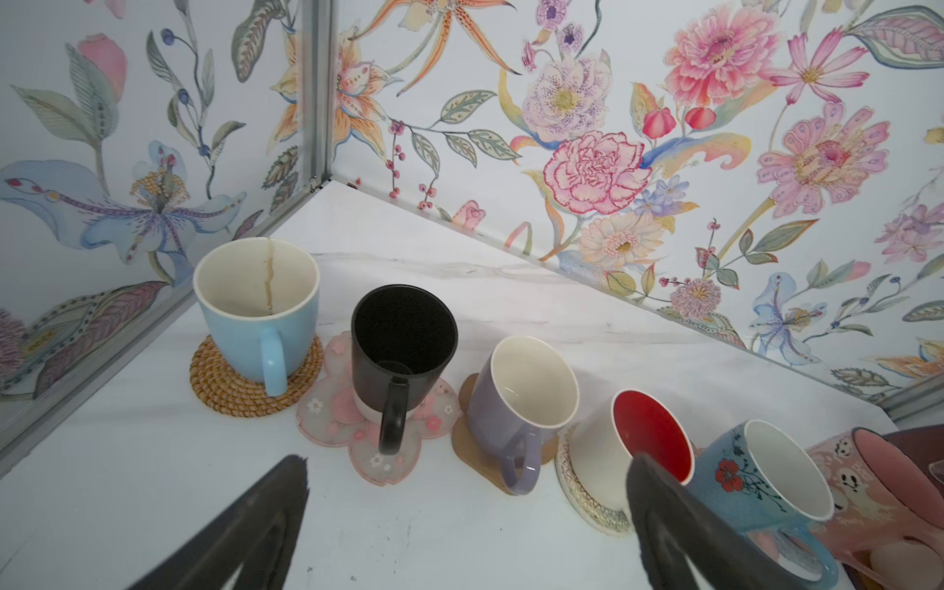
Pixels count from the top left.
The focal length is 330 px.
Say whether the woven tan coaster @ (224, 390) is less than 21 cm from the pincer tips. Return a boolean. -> False
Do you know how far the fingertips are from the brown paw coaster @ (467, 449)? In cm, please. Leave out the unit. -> 25.3
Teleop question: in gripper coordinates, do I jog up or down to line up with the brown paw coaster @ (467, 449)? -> down
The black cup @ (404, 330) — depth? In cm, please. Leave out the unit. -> 32.9
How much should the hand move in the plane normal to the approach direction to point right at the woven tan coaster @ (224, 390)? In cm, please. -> left 21.0, down 11.8
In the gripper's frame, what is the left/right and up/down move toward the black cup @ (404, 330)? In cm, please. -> left 5.8, down 9.6
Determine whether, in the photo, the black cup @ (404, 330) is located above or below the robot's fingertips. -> Above
